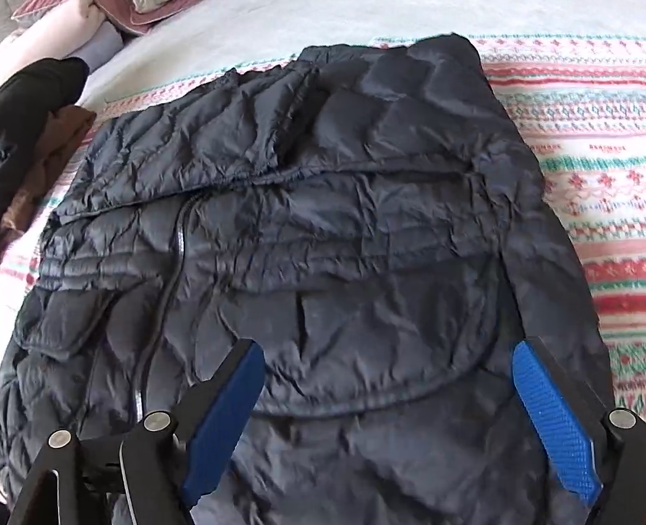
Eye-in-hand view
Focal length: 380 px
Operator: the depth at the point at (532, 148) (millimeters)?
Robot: 303 mm
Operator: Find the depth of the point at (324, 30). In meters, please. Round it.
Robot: 0.59 m
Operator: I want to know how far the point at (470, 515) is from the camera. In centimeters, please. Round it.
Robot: 13 cm
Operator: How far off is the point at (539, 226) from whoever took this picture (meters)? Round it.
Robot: 0.21 m
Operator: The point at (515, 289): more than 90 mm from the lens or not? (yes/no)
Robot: yes
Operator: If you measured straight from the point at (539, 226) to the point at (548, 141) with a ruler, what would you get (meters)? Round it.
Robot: 0.15 m
